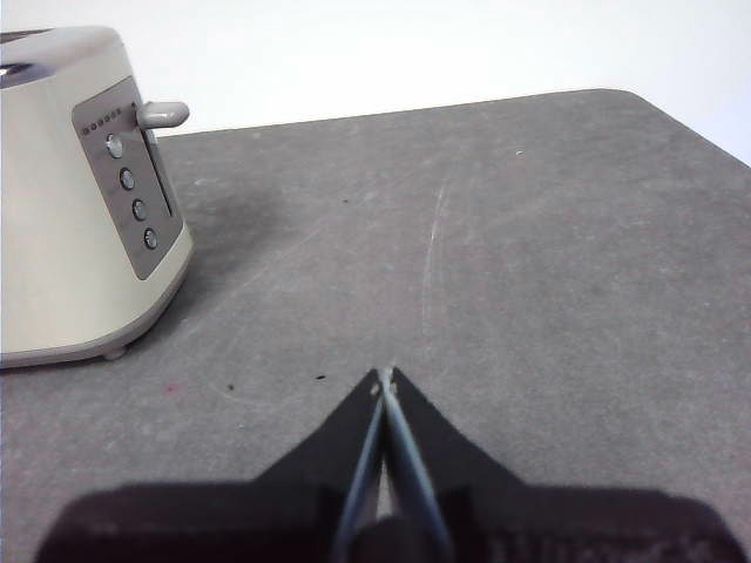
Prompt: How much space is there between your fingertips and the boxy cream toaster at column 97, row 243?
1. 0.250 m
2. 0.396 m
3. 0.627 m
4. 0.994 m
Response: 1

